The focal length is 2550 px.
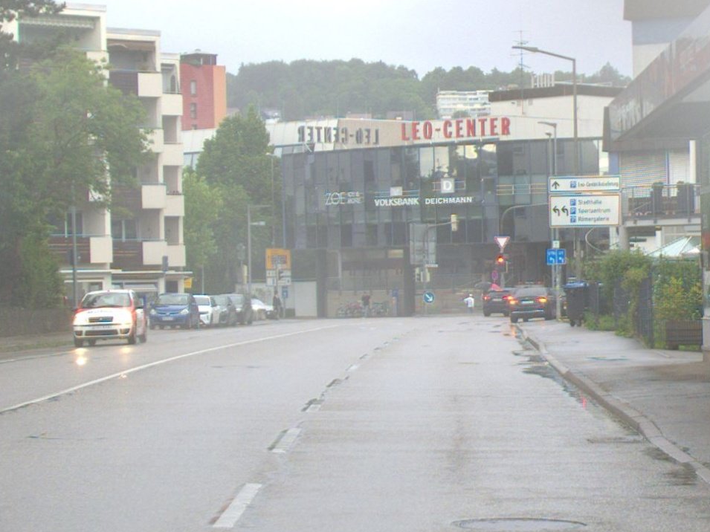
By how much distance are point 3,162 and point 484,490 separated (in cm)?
5678

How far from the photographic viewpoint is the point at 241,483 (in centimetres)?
1804

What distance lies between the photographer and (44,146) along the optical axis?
73110 millimetres

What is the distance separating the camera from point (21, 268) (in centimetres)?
7793

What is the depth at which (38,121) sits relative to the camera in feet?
231

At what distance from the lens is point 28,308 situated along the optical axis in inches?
2990

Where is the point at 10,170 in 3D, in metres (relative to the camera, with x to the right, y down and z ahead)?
(-9.77, -2.70, 72.91)

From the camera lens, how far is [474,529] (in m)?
15.1

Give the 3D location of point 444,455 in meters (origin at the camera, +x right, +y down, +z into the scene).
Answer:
(0.73, 1.53, 20.68)

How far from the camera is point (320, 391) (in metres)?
31.4

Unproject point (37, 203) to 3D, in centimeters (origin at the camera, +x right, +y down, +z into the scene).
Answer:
(-901, -175, 7278)

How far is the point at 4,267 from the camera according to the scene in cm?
7162

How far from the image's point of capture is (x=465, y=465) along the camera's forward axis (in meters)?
19.7
